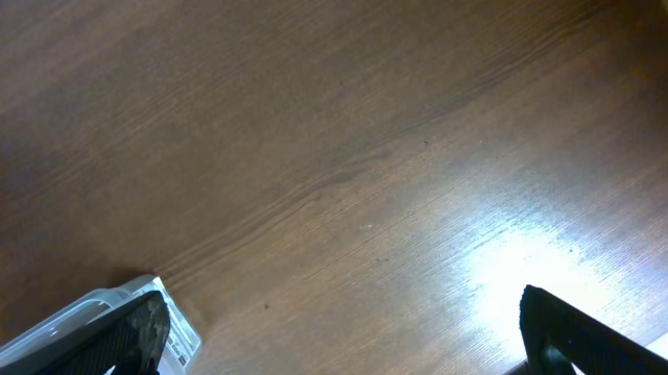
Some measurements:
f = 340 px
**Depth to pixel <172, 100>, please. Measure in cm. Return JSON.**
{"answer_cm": 38.6}

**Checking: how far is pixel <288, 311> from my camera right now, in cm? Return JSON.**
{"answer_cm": 40.1}

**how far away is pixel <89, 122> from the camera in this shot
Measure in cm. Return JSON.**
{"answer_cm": 38.3}

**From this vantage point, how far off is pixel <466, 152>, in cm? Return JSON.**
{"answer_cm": 40.4}

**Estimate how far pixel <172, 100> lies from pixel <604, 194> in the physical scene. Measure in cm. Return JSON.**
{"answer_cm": 53.1}

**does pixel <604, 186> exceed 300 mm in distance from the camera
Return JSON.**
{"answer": true}

